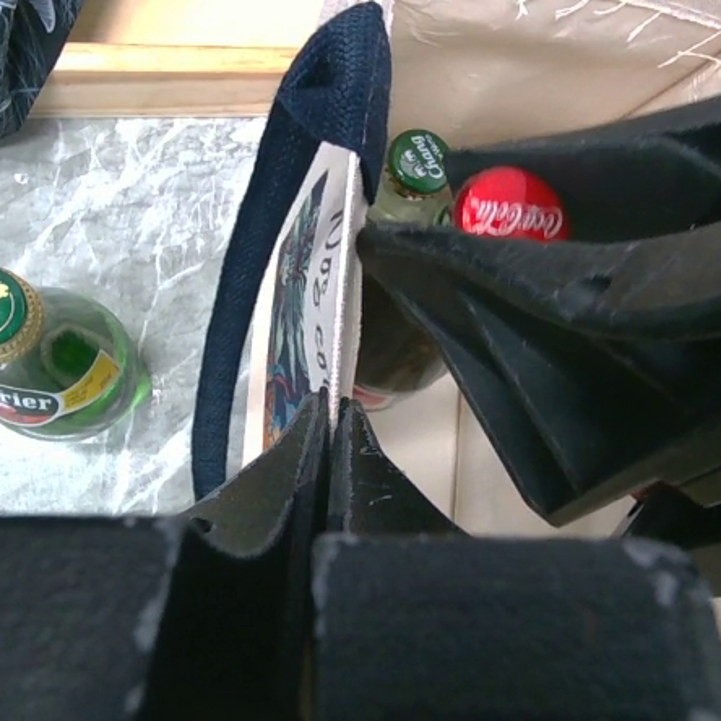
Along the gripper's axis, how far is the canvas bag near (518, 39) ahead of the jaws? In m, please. 0.14
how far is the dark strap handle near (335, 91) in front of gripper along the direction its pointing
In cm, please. 5
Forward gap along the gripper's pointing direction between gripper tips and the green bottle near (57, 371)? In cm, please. 5
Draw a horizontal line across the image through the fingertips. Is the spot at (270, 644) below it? yes
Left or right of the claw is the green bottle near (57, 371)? left
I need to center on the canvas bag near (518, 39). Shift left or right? right
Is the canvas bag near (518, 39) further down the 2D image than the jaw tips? no
